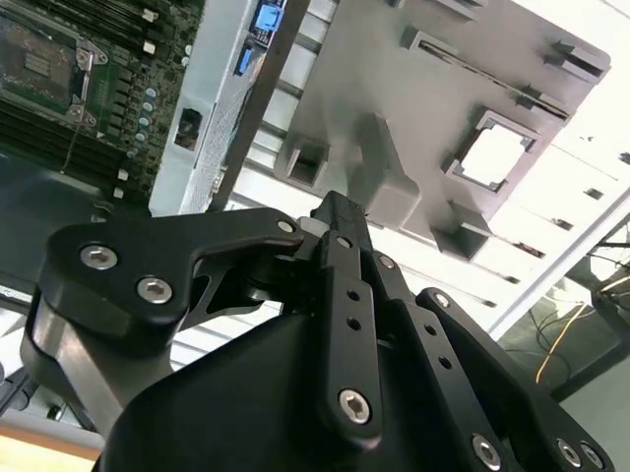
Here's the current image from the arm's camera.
* **the point at 28,119 depth (from camera) (cm):** 34
* **the point at 570,339 depth (from camera) (cm):** 161
* **the point at 390,141 depth (from camera) (cm):** 29
* **the point at 90,392 depth (from camera) (cm):** 7
* **the point at 557,204 depth (from camera) (cm):** 38
